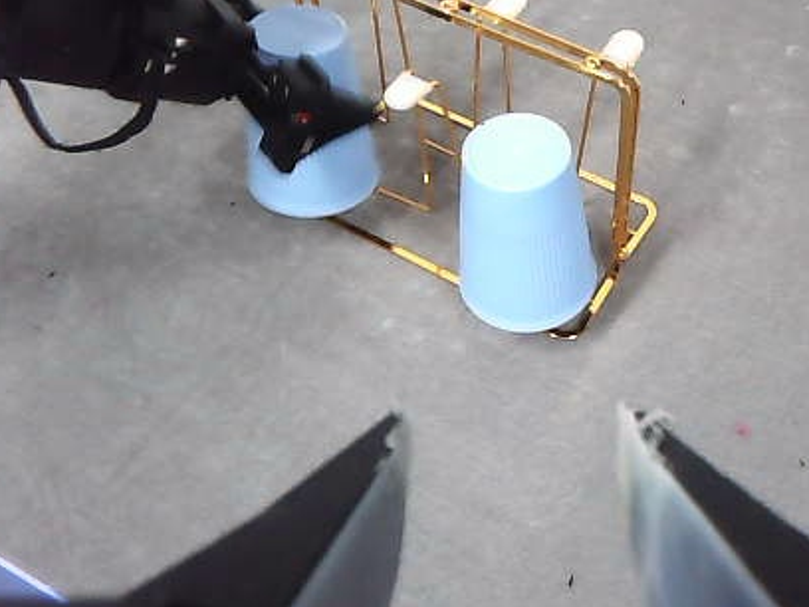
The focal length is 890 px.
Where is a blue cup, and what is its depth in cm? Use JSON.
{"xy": [528, 266], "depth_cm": 47.7}
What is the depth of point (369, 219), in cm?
60.8
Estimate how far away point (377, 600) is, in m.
0.110
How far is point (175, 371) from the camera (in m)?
0.541
